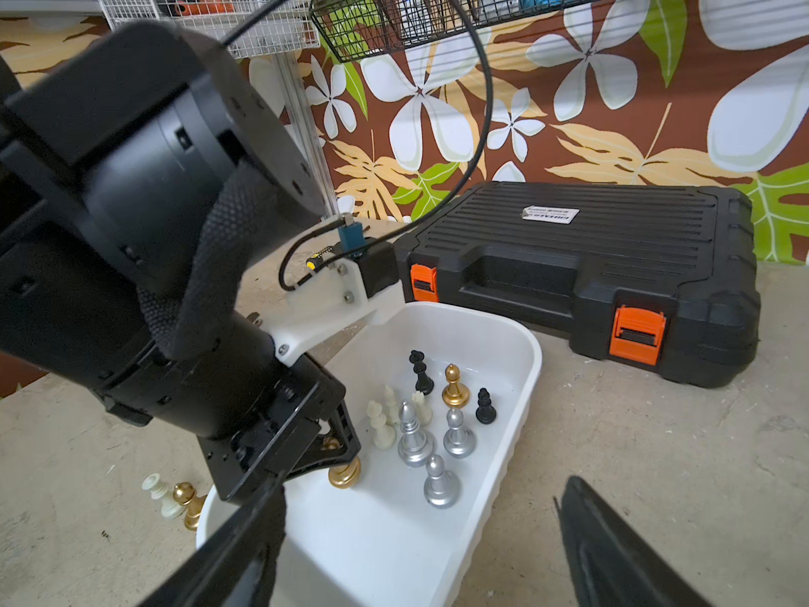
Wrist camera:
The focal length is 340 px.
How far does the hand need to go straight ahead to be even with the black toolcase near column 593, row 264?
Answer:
244 mm
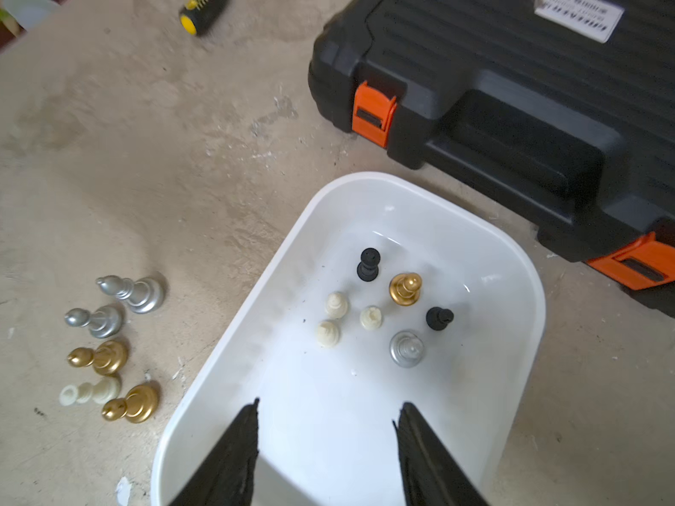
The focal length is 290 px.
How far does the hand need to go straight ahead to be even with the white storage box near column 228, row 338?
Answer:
74 mm
